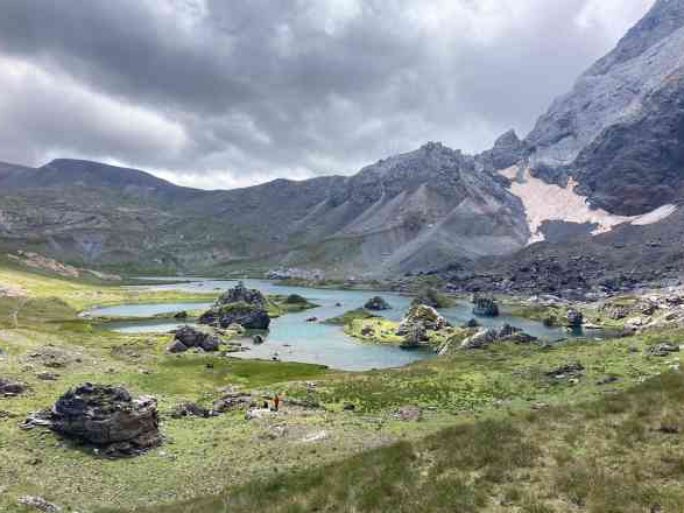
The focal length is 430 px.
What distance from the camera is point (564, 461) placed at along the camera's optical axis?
16987 mm

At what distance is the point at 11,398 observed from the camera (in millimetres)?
44064

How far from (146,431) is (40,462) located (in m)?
7.37

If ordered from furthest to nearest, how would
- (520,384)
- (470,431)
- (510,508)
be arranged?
1. (520,384)
2. (470,431)
3. (510,508)

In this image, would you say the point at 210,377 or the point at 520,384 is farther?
the point at 210,377

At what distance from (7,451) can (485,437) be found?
33.6 meters

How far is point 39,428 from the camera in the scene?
1420 inches

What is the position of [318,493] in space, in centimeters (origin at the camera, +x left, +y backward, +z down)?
(99, -1839, 1013)

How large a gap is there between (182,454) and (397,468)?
2310 cm

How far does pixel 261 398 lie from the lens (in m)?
52.6

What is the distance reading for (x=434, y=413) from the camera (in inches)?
1808

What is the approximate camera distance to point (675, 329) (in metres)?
74.2

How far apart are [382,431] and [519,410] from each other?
47.1ft

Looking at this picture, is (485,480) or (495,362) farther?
(495,362)

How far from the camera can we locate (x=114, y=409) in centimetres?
3605

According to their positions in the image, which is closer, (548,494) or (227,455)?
(548,494)

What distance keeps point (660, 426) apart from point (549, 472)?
5784mm

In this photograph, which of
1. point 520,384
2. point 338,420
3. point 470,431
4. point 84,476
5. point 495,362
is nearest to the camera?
point 470,431

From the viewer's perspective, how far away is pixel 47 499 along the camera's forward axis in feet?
85.6

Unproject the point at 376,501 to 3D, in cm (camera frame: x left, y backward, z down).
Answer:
(-134, -1643, 938)

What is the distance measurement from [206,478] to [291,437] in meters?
9.46

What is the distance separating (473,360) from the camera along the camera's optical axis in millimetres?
75701

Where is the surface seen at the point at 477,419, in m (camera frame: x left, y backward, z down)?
(-12.92, -41.05, 15.57)
